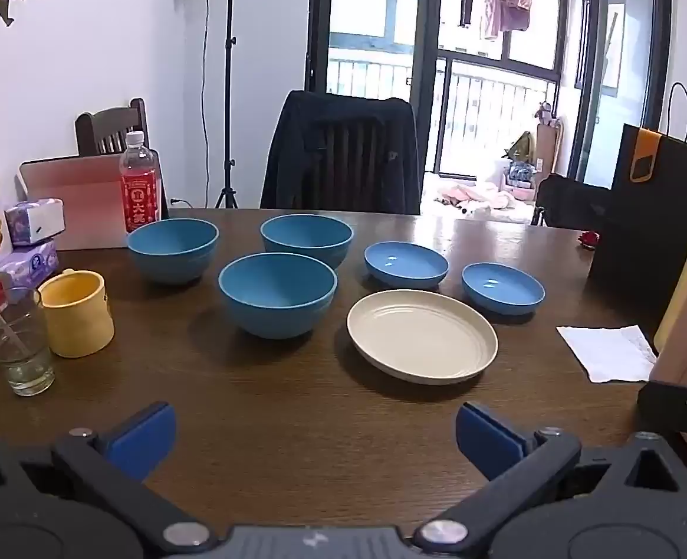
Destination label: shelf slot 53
**which one is more distant the spot at pixel column 565, row 457 or the spot at pixel column 618, row 16**
spot at pixel column 618, row 16

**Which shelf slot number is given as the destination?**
The destination is shelf slot 53.

**For this image, determine the depth of the spot at pixel column 538, row 82. I need it in meters.**
3.80

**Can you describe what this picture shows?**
A two-jawed gripper faces a dark wooden table set with tableware, with chairs and a bright balcony behind it.

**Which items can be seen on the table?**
There are blue bowls, small blue dishes, a cream plate, a yellow mug, a glass, a bottle with a red label, tissue packs and a white napkin.

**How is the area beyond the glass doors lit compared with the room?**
Much brighter, with daylight

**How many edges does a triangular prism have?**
Nine edges

**closest to cam between the spot at pixel column 165, row 150 and the spot at pixel column 211, row 248?**
spot at pixel column 211, row 248

**How far from the camera would you say the point at column 78, row 314 is? I need it in meters.**
0.46

